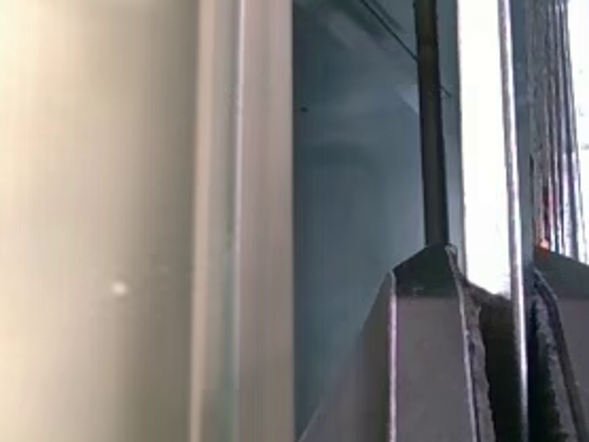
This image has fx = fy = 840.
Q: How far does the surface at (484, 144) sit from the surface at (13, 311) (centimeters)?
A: 11.0 cm
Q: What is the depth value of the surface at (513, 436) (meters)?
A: 0.071 m
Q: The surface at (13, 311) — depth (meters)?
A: 0.163 m
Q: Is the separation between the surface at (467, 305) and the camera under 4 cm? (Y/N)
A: N
